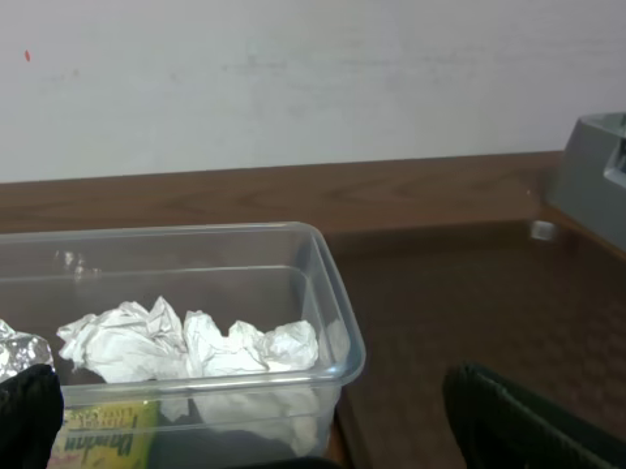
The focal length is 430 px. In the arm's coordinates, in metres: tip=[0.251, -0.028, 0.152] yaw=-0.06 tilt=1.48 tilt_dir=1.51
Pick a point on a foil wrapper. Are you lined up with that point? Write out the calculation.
Foil wrapper: pixel (3, 349)
Where the gripper would land, going straight down: below the image
Offset right in the image ≈ -0.161 m
Offset up in the image ≈ 0.131 m
Image right, in the arm's axes = (cos(yaw), sin(yaw)) = (cos(-0.06), sin(-0.06)) = (0.998, -0.060)
Image up, in the arm's axes = (-sin(yaw), cos(yaw)) = (0.060, 0.998)
Move = offset right × image right + offset up × image up = -0.161 × (0.998, -0.060) + 0.131 × (0.060, 0.998) = (-0.153, 0.140) m
New position = tip + move = (0.251, -0.028) + (-0.153, 0.140) = (0.098, 0.112) m
Length of the move = √((-0.153)² + 0.140²) = 0.207 m
Lined up (within 0.02 m)? 0.207 ≥ 0.02, so no
